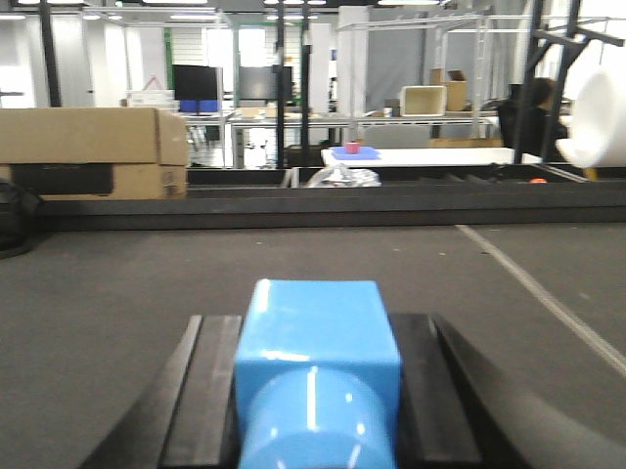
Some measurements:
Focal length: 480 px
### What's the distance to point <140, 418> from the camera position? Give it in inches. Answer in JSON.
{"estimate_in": 3.2}

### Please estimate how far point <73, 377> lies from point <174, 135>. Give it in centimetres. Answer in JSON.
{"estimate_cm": 76.3}

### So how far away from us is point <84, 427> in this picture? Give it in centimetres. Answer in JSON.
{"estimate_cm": 50.7}

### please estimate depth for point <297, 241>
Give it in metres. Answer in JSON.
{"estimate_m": 1.059}

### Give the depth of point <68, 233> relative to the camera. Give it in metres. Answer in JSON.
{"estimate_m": 1.138}

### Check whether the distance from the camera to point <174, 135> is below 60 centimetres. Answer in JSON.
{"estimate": false}

